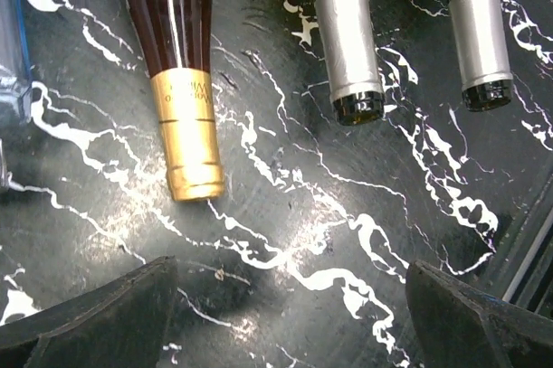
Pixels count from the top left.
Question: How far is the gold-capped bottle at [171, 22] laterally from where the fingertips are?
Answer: 5.7 cm to the left

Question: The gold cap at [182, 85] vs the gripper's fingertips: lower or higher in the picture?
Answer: higher

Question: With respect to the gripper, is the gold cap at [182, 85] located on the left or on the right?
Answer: left

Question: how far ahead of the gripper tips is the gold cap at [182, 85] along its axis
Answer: approximately 8.7 cm

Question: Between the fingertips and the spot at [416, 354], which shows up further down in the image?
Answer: the spot at [416, 354]

